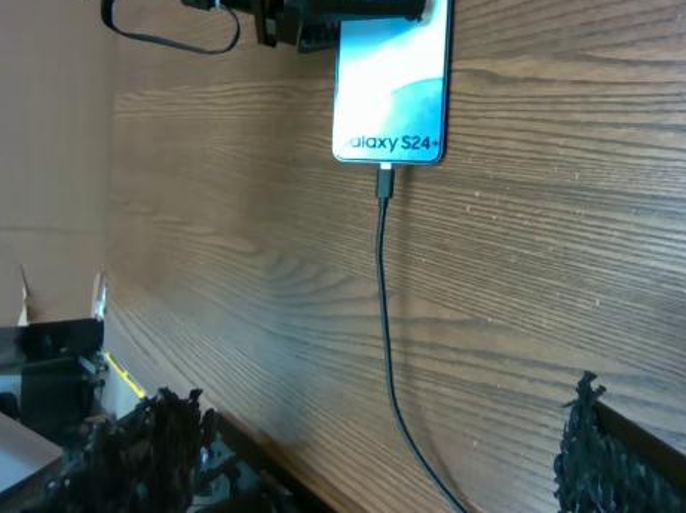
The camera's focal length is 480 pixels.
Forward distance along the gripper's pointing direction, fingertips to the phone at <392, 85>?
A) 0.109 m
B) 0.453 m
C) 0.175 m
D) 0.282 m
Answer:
D
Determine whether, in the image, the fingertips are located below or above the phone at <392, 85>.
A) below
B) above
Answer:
A
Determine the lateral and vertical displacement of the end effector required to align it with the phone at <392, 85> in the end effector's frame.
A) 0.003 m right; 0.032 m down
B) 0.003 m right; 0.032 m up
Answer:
B
